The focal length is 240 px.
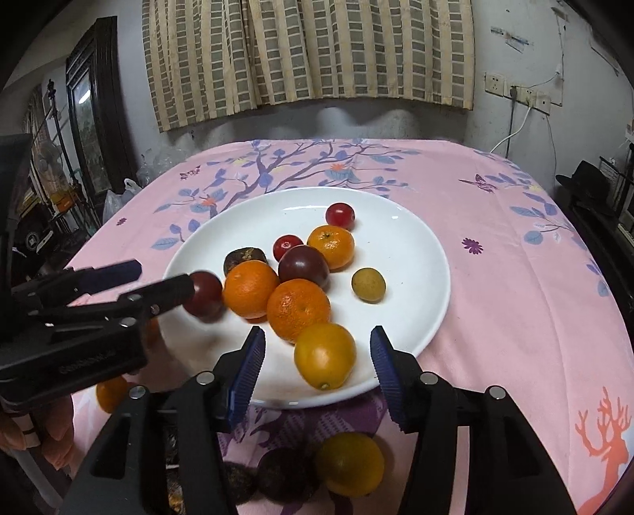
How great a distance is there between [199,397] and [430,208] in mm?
325

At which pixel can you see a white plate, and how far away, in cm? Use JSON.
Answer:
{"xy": [416, 254], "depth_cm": 21.4}

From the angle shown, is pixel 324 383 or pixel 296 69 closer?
pixel 324 383

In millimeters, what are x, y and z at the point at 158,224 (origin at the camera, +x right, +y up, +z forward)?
(-271, 78, 345)

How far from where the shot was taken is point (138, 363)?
7.8cm

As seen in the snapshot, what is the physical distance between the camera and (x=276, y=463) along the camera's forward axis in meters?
0.101

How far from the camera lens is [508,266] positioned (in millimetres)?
206

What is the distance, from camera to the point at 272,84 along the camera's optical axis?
658 mm

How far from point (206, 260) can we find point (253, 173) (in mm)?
251

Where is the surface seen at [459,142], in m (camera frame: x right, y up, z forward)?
(0.573, 0.518, 0.771)

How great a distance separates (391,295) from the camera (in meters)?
0.198

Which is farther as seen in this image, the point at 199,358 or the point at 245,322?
the point at 245,322

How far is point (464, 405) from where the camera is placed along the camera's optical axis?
2.39 inches

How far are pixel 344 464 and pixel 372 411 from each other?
0.049m

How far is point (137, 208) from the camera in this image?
0.405m

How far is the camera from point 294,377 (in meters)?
0.154

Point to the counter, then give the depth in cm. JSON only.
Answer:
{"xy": [515, 301], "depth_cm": 17.4}

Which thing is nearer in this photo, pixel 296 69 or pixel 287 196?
pixel 287 196

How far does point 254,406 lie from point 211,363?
0.044 meters

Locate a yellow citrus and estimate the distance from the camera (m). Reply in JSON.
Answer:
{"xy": [351, 464], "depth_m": 0.091}
